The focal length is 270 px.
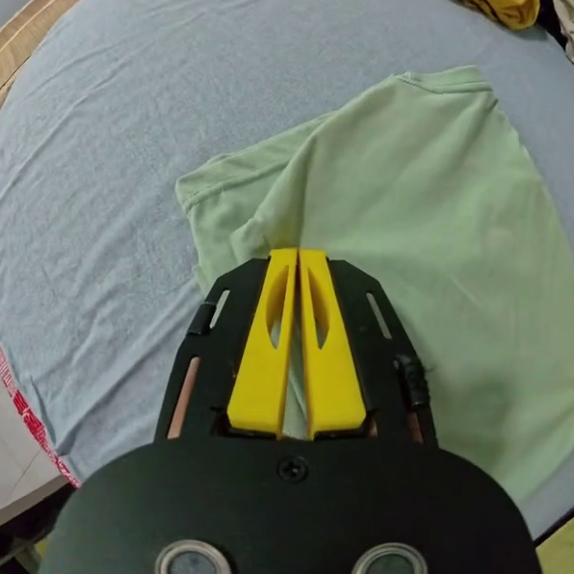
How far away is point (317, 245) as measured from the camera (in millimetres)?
186

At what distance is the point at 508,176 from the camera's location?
18.3 centimetres

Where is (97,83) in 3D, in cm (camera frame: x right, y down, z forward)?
(-24.3, -24.7, 22.9)

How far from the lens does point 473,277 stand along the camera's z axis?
0.600ft

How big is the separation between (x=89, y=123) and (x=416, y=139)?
343 mm

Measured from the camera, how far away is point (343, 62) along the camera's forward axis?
0.216 metres

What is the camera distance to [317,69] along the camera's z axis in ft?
0.710

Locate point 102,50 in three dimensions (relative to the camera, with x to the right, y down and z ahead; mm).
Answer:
(-268, -324, 235)

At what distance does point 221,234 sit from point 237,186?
0.039m

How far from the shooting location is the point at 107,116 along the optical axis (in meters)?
0.223

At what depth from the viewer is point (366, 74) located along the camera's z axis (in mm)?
214

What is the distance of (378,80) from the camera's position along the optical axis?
0.213 metres

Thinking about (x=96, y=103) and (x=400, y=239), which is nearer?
(x=400, y=239)

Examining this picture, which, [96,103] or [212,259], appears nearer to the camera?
[212,259]

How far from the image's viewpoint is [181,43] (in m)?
0.228

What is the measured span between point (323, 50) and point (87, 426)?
447mm

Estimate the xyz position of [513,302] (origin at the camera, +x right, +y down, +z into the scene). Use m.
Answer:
(0.191, 0.018, 0.181)

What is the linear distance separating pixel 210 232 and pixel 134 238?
0.266 feet

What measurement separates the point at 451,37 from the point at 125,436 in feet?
1.908

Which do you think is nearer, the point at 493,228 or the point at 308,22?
the point at 493,228

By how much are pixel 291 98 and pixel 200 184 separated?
0.402ft
